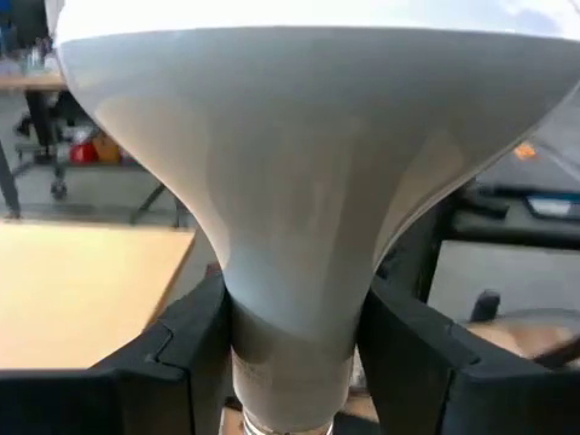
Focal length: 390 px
What's the 3D distance the point at column 506, row 202 to the point at column 477, row 328?
=> 26.5 cm
Which lies at a shorter distance from the camera: the point at column 169, row 199 or the point at column 477, row 328?
=> The point at column 477, row 328
distance from camera to the point at column 62, row 320?
=> 67.1 cm
Do you think the point at column 264, row 357 or the point at column 506, row 202 is closer to the camera?
=> The point at column 264, row 357
